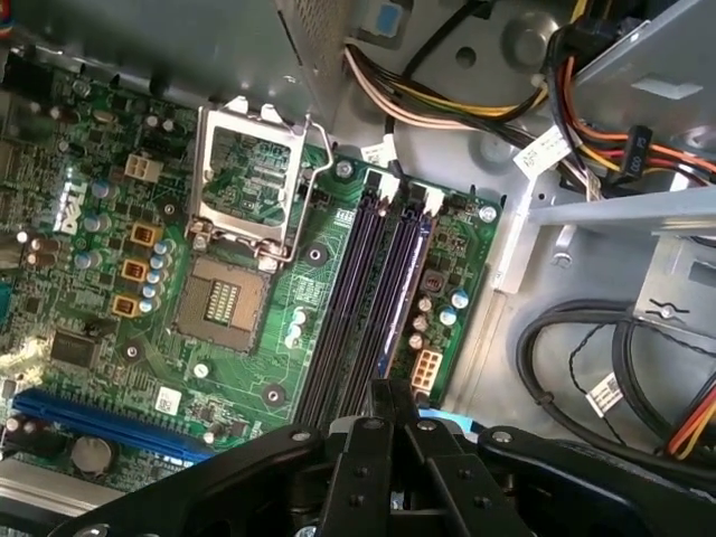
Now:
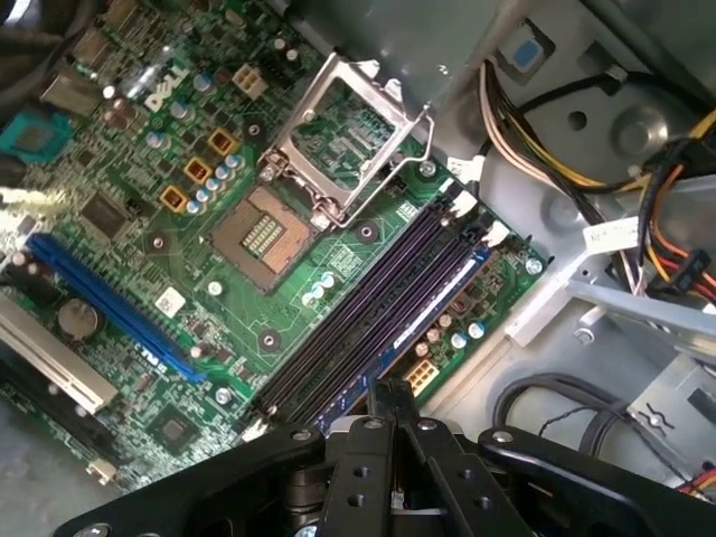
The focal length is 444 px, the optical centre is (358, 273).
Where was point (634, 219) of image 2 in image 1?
[555, 128]
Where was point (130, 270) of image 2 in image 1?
[118, 388]
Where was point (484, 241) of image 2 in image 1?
[426, 213]
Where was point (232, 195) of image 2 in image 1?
[177, 278]
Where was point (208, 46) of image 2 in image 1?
[93, 153]
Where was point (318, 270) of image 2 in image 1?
[287, 310]
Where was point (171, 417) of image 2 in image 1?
hidden
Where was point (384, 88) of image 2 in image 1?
[261, 117]
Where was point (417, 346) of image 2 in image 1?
[410, 340]
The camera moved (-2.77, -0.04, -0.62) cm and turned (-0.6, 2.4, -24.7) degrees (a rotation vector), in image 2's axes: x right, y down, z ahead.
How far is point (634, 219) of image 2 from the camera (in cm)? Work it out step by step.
In image 1: (555, 128)
Lens distortion: small
Without the rotation = (555, 128) rotated by (0.6, -2.4, 24.7) degrees = (577, 216)
Disparity in x = 577 - 634 = -57 px
Pixels from centre = 577 - 358 = 219 px
Depth = (focal length * move right - pixels from centre * move ahead) / disparity = (444 * (-2.77) - 219 * (-0.62)) / (-57) = (-1229.88 - (-135.78)) / (-57) = -1094.1 / (-57) = 19.2 cm
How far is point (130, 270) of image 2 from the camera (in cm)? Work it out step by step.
In image 1: (118, 388)
Lens distortion: small
Without the rotation = (118, 388) rotated by (0.6, -2.4, 24.7) degrees = (68, 269)
Disparity in x = 68 - 130 = -62 px
Pixels from centre = 68 - 358 = -290 px
Depth = (focal length * move right - pixels from centre * move ahead) / disparity = (444 * (-2.77) - (-290) * (-0.62)) / (-62) = (-1229.88 - 179.8) / (-62) = -1409.68 / (-62) = 22.7 cm
